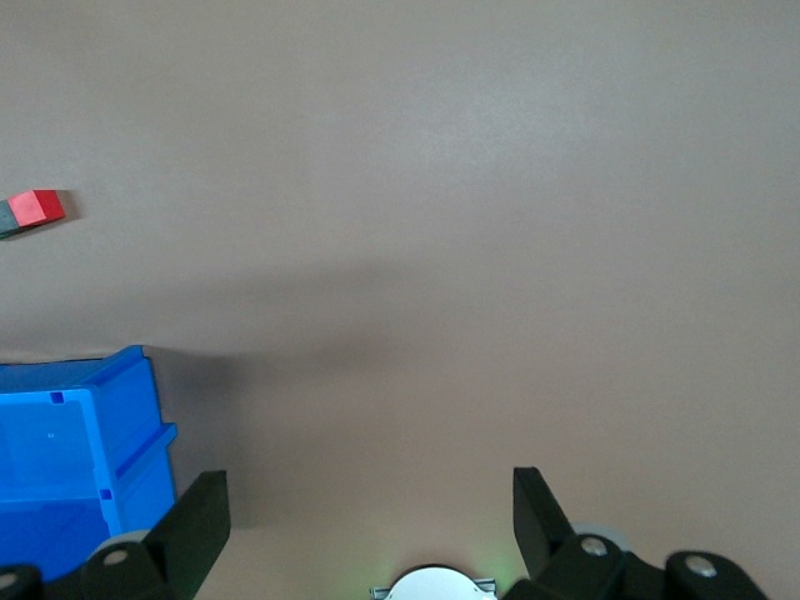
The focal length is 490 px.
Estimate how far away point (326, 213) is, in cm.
59.6
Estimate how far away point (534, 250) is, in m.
0.599
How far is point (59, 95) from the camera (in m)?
0.574
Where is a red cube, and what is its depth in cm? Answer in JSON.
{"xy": [38, 206], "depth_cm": 56.1}
